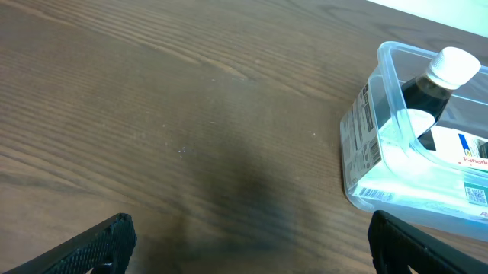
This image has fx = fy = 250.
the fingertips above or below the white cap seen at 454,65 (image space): below
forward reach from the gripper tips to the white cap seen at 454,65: 125 millimetres
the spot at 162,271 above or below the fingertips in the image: below
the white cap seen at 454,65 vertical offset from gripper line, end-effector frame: up by 39 millimetres
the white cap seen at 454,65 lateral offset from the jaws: right by 162 millimetres
